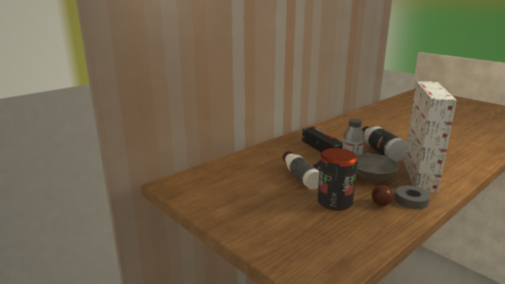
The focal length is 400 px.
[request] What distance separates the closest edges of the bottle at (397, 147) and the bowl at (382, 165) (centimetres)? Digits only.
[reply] 4.6
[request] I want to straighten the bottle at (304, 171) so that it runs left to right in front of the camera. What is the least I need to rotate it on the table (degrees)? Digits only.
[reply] 70
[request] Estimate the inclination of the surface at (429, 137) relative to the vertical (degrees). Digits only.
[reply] 1
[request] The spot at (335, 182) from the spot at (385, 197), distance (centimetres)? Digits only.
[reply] 11.0
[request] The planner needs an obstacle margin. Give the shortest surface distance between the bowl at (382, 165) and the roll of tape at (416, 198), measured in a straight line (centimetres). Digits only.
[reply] 3.6
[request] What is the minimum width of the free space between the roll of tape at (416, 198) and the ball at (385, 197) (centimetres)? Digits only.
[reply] 1.6
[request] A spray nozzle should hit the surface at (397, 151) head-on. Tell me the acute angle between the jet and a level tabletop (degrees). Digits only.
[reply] 0
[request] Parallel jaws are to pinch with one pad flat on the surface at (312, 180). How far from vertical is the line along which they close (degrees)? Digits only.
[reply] 89
